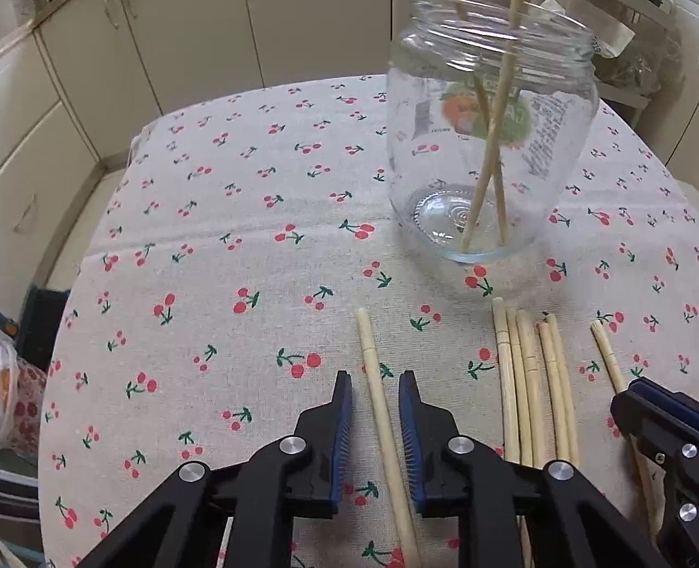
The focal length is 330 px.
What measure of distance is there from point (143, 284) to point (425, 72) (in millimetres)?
175

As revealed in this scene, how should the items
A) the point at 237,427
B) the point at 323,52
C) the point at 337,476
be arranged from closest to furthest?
the point at 337,476 < the point at 237,427 < the point at 323,52

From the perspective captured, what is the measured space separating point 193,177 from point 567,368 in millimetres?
259

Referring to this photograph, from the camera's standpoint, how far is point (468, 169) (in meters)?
0.111

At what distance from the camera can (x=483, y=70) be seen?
0.079 metres

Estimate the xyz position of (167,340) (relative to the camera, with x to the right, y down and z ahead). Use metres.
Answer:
(-0.091, 0.027, 0.145)

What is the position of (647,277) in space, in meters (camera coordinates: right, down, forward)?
(0.183, -0.007, 0.143)

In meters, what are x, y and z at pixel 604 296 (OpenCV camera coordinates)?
(0.137, 0.005, 0.141)

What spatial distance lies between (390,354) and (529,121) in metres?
0.106

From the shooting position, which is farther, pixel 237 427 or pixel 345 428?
pixel 237 427

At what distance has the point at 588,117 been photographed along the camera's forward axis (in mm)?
87

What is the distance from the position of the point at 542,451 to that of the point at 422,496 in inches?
2.97

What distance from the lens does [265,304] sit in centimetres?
15.4

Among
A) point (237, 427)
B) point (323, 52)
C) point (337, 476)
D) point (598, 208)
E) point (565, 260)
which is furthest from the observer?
point (323, 52)

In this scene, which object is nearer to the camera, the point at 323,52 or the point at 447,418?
the point at 447,418

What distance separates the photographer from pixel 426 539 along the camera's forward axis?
0.093 metres

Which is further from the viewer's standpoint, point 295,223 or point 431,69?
point 295,223

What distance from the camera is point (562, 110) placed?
0.084 meters

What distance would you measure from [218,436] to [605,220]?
25.2 centimetres

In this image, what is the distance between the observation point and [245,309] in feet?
0.502

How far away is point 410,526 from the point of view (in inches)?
3.80

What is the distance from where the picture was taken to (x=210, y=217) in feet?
0.618

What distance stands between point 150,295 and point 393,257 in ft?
0.439
